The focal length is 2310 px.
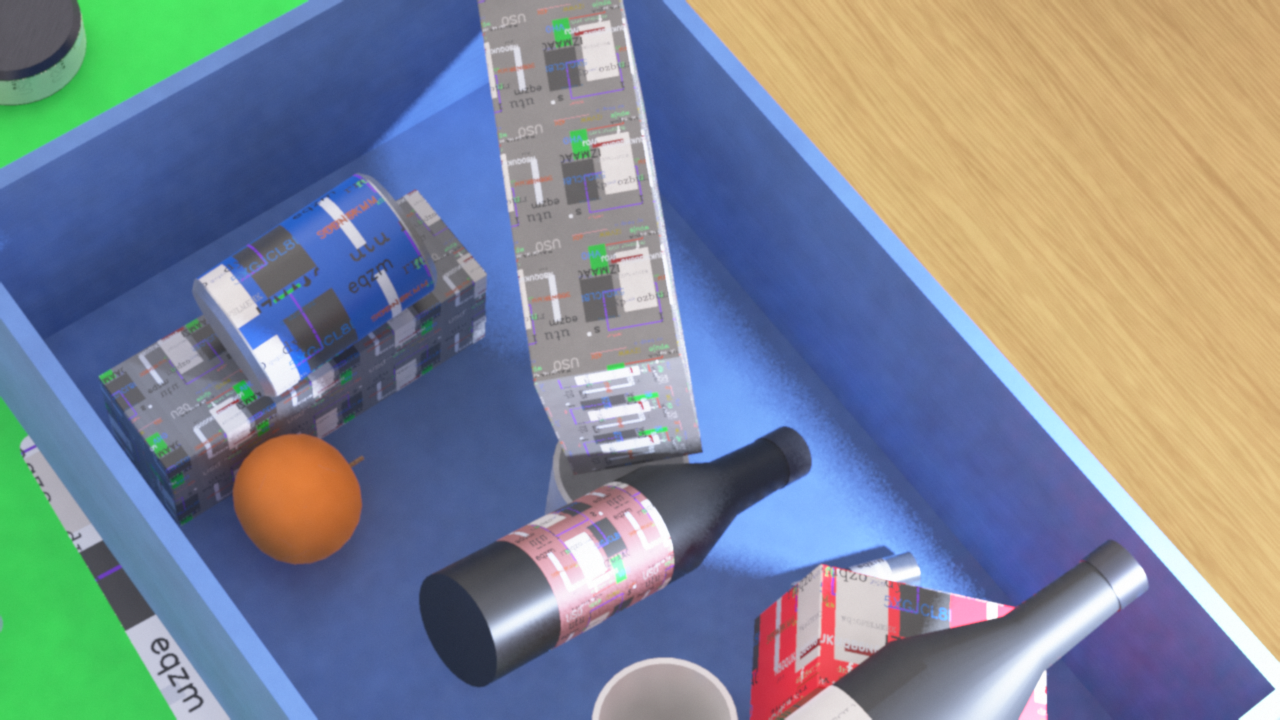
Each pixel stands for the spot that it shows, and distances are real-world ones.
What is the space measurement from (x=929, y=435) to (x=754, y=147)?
7.31 inches

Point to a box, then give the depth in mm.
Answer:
(589, 232), 1094 mm

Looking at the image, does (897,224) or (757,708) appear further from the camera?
(897,224)

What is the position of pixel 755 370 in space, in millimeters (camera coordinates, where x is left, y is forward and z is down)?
(-68, 1350, 6)

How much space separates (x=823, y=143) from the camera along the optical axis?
2301 mm

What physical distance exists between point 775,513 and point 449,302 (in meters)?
0.22

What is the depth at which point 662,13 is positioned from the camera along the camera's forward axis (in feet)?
4.16

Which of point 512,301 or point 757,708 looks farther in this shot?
point 512,301

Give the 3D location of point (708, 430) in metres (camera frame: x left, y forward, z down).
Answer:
(-0.039, 1.330, 0.041)

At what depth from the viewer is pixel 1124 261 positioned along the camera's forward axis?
2.27 m

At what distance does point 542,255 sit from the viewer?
109.2 centimetres

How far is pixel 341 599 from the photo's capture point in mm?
1262

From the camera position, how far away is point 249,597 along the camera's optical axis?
1.26 metres

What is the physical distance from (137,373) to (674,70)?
33.9 cm

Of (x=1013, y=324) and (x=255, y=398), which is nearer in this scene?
(x=255, y=398)

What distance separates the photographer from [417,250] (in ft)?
3.93

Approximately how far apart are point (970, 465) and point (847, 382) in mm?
104

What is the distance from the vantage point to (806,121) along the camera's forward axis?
2.31 m
